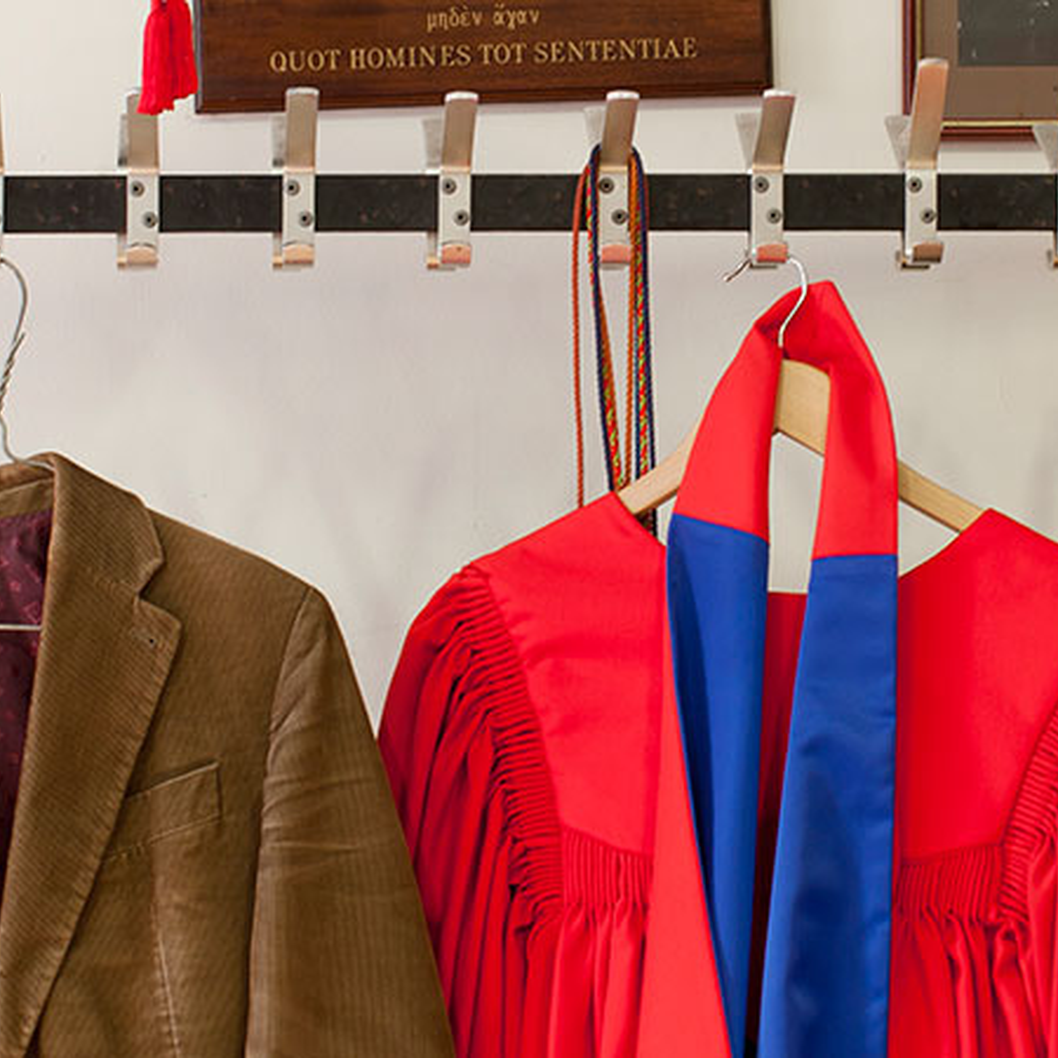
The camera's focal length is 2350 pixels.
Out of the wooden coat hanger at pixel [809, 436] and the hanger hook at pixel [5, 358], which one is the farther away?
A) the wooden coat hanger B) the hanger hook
B
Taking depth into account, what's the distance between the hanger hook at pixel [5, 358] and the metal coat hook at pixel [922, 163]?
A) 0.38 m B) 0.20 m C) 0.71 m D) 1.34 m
C
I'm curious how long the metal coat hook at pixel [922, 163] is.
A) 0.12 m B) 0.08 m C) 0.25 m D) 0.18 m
A
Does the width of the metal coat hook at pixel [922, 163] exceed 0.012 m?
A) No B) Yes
B
